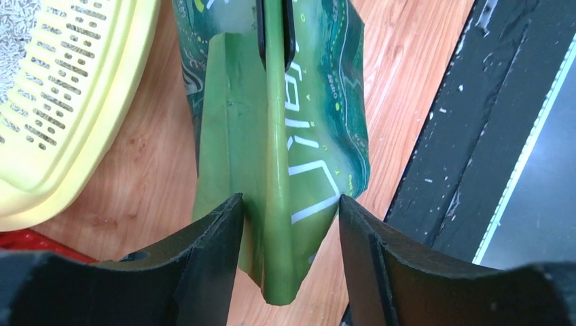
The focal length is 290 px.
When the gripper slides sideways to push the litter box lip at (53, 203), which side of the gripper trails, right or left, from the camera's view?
right
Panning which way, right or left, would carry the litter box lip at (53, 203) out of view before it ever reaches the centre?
right
